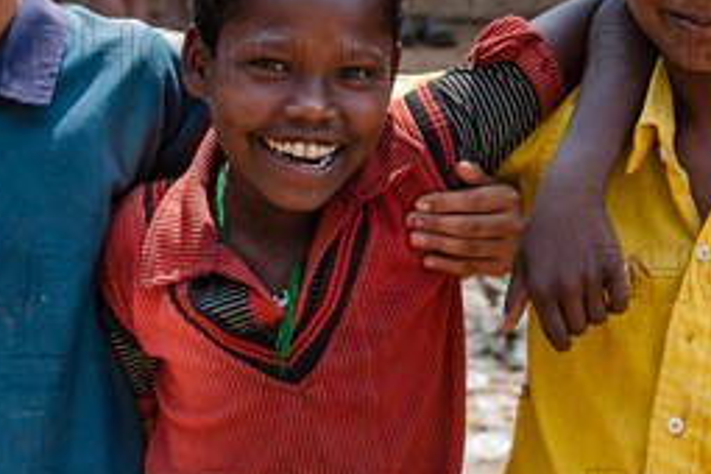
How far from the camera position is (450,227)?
1.97 m

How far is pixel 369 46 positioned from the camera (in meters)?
1.98

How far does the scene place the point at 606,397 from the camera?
2018 millimetres

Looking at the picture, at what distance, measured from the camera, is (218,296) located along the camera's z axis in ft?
6.52

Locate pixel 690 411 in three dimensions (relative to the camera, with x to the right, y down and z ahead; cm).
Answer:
(32, 16, 195)

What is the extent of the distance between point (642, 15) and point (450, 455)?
50 centimetres

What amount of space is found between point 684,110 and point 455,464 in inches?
17.0

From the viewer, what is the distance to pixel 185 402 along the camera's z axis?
2018mm

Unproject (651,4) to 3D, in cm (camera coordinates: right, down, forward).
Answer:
(28, -22, 193)

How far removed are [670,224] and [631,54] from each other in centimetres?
18

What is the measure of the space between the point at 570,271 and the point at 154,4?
6541mm

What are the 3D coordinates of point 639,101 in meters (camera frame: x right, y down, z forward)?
(0.28, -0.13, 2.01)

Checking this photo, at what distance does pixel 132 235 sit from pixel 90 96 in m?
0.15

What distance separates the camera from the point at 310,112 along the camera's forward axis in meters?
1.94

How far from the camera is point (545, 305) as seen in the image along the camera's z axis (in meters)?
1.90

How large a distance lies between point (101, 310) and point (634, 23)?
1.99 feet

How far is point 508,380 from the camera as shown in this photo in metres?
4.64

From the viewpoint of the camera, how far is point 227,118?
1979 mm
